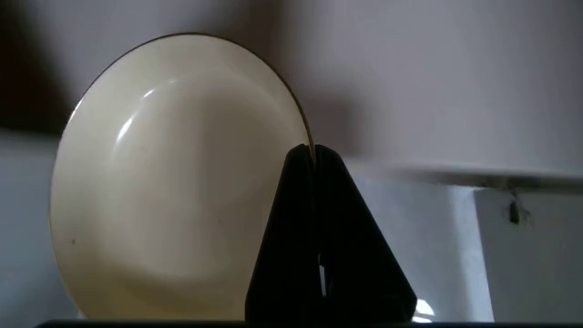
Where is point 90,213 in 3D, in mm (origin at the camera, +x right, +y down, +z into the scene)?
(-114, 29, 170)

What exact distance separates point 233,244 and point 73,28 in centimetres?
22.0

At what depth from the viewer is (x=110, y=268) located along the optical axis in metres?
0.166

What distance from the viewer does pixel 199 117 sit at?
0.172m

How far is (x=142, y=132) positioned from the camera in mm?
177

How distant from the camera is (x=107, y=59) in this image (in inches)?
9.21

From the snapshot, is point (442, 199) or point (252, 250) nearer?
point (252, 250)

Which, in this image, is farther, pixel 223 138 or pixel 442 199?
pixel 442 199

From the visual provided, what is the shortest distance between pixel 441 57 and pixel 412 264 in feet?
1.622

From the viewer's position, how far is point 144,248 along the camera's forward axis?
174 mm

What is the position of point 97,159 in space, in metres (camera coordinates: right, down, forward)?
(-0.113, -0.002, 0.174)

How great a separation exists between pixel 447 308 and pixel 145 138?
2.018 feet

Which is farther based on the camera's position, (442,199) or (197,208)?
(442,199)

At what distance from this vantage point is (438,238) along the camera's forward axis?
0.576 metres

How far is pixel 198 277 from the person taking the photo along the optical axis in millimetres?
172

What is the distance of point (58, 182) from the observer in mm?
162

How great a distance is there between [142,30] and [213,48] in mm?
111

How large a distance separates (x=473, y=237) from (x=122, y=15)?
636 mm

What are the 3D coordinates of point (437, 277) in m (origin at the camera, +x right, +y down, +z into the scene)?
(0.283, 0.219, 0.569)

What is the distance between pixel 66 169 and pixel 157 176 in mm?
47

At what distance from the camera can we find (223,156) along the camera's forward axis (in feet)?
0.562
